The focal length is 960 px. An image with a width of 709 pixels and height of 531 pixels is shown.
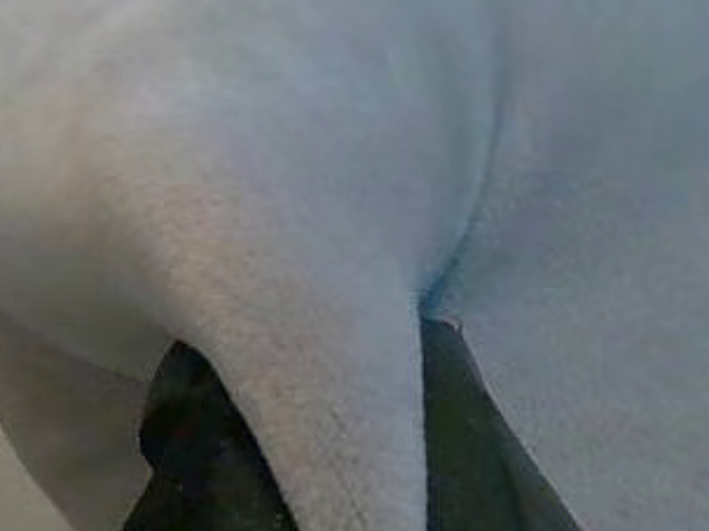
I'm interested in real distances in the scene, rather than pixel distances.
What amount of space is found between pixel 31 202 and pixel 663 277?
0.246 feet

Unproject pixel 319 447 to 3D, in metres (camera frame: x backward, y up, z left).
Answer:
(-0.064, -0.012, 0.002)

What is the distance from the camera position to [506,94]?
0.385 ft

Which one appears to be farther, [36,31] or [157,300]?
[36,31]

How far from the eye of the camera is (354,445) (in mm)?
65

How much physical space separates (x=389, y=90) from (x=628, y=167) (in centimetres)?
4.3

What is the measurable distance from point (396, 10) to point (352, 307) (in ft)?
0.163

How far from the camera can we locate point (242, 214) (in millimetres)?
72

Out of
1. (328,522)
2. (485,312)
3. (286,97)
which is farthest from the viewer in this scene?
(485,312)

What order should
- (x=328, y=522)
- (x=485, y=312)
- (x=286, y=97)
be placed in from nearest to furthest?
(x=328, y=522)
(x=286, y=97)
(x=485, y=312)

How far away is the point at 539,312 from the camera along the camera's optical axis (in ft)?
0.364

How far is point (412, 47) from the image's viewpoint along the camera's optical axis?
0.345 ft

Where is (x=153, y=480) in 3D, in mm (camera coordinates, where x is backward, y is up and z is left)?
(-67, -16, 14)

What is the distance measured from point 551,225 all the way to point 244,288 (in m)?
0.057

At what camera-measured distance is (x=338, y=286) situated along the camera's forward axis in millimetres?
71

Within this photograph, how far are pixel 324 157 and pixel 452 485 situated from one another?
0.030 metres

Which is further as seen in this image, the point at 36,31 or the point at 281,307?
the point at 36,31

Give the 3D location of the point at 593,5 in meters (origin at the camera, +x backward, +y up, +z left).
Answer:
(-0.130, 0.034, -0.031)

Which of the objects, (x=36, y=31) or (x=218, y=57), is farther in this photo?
(x=36, y=31)

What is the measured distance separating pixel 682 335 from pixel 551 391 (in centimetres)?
2.0

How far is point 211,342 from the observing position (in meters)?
0.068

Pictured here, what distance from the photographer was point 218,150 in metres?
0.077

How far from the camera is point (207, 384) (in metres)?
0.068
